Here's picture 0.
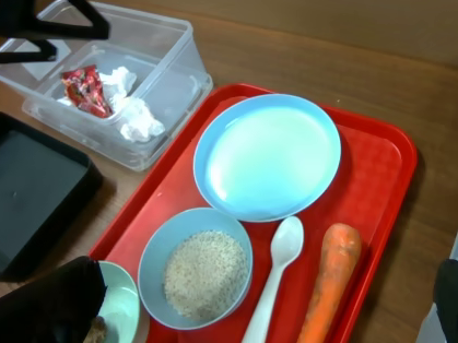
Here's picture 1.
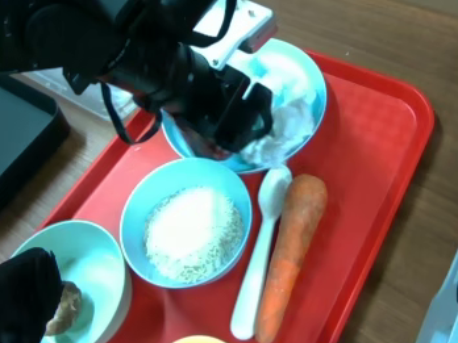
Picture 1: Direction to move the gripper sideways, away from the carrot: left.
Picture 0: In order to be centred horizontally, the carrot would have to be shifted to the left.
